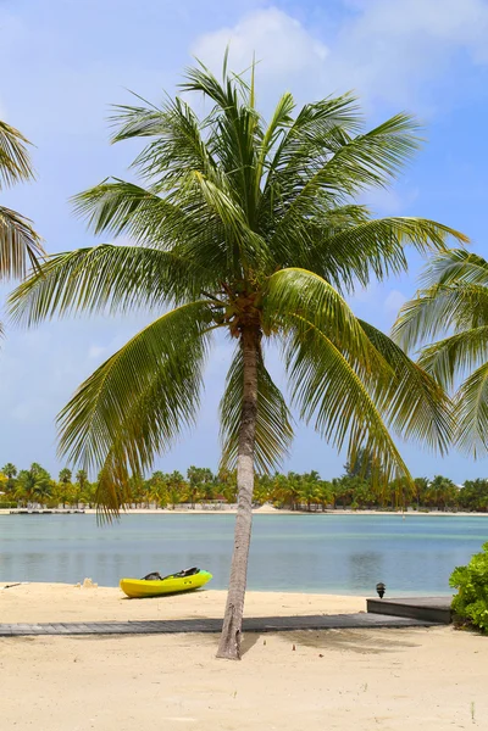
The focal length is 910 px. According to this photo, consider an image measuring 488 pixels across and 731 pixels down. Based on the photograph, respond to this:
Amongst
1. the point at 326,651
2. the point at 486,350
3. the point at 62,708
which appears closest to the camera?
the point at 62,708

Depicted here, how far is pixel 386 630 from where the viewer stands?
12.7 meters

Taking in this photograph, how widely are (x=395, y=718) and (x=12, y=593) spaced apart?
1863cm

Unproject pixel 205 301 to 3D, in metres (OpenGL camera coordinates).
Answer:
(-0.48, 0.80, -11.40)

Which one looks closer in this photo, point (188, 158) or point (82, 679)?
point (82, 679)

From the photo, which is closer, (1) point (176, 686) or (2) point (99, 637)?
(1) point (176, 686)

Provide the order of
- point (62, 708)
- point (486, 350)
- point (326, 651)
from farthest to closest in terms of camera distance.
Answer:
point (486, 350), point (326, 651), point (62, 708)

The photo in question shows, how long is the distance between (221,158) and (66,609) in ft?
38.4

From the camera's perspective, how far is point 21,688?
8.58 meters

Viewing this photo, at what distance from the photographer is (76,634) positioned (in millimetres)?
11688

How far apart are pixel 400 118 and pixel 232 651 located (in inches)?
269

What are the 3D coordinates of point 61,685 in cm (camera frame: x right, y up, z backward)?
(-174, -306, -873)

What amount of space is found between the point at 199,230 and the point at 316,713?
6.10m

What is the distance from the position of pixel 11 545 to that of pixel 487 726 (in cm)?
6249

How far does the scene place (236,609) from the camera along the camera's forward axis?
10609 mm

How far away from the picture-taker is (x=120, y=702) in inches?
314

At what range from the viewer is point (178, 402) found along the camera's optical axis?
12109 mm

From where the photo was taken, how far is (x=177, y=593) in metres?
23.8

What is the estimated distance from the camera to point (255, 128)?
1187 centimetres

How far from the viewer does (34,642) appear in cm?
1107

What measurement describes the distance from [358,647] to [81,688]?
401cm

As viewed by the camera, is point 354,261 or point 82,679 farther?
point 354,261

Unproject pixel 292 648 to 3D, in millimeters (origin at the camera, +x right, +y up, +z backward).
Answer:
(581, -3420, -11016)
